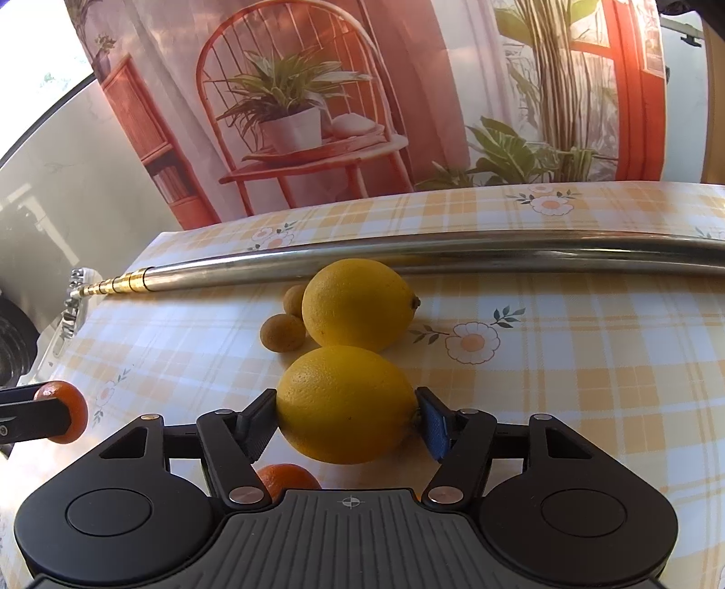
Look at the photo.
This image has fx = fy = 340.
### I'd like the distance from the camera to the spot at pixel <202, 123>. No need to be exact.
64 centimeters

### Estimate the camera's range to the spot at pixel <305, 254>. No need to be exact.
26 centimeters

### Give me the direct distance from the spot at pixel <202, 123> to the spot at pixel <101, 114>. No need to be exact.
59 centimeters

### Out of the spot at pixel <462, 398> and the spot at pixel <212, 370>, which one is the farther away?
the spot at pixel <212, 370>

